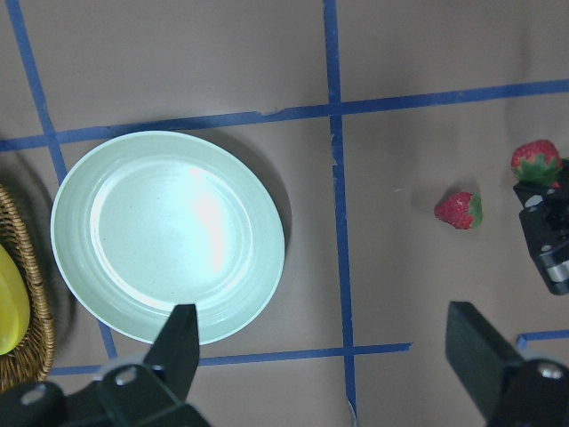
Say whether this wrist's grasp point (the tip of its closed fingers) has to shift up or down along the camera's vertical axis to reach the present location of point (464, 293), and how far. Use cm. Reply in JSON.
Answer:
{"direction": "down", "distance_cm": 3.7}

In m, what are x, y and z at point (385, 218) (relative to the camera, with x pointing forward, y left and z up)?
(0.366, -0.082, -0.005)

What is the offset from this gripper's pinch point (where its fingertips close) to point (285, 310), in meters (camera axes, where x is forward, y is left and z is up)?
(0.240, 0.017, -0.056)

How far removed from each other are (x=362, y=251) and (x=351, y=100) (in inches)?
5.26

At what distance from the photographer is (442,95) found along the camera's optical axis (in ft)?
1.08

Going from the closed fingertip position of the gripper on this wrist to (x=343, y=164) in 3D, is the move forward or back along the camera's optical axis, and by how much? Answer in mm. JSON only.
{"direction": "forward", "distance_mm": 191}

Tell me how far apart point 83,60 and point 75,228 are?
5.43 inches

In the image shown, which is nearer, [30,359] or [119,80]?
[119,80]

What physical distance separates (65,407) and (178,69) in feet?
0.93

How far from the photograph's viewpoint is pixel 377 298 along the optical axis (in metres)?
0.39

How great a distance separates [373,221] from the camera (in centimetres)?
36.7

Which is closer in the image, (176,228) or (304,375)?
(176,228)

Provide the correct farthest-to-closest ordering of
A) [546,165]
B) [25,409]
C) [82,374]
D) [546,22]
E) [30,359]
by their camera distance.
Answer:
[82,374] → [30,359] → [546,22] → [546,165] → [25,409]

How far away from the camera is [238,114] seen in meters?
0.34

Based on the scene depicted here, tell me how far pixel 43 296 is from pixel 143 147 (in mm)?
157

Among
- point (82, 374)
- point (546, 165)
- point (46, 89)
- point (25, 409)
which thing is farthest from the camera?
point (82, 374)

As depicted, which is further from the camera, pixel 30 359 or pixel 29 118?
pixel 30 359

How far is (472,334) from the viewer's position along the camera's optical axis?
0.404ft

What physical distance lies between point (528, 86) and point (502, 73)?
24mm

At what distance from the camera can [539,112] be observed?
334mm

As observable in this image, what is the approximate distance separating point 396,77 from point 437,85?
0.03 m

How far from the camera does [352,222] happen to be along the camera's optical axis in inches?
14.48

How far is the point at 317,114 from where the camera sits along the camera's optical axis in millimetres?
337

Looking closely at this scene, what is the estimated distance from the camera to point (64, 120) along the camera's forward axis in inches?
13.41

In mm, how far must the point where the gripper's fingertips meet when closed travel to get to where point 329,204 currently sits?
209

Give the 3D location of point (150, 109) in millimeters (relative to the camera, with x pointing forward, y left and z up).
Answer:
(337, 114, 83)

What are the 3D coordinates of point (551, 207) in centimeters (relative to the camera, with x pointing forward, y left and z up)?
(25.2, -15.8, 0.3)
